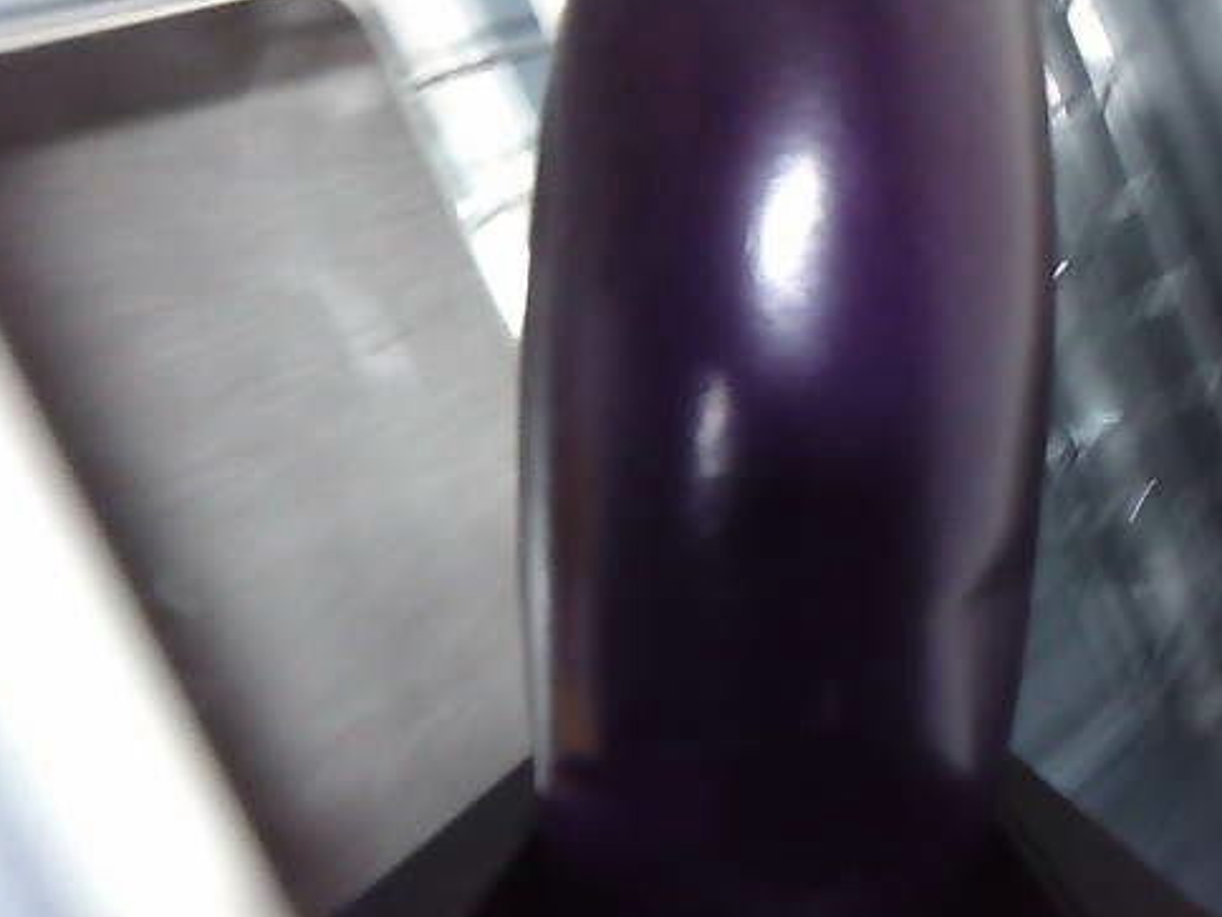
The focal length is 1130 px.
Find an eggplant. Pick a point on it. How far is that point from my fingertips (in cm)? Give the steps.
Where the fingertips would meet: at (768, 767), depth ≈ 12.3 cm
Eggplant: at (786, 332), depth ≈ 7.0 cm
Forward = object depth - fingertip depth = 7.0 - 12.3 = -5.3 cm
Right of the fingertips ≈ 0.1 cm
Down from the fingertips ≈ -4.0 cm
Straight-line distance = √(forward² + right² + down²) = √((-5.3)² + 0.1² + (-4.0)²) = 6.6 cm
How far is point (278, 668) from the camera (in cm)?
23.8
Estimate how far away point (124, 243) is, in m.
0.23
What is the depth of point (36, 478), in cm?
22.0
